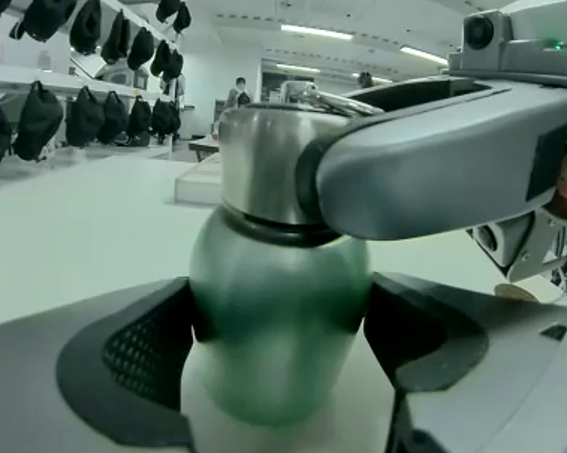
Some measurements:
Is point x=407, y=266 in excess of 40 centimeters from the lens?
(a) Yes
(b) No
b
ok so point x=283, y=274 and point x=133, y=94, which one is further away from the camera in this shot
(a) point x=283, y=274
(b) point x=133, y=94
b
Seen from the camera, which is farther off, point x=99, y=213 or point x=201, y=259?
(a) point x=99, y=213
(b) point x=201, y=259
a
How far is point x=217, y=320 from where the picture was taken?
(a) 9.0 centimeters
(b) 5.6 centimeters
a
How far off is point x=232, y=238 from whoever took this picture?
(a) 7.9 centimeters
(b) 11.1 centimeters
a
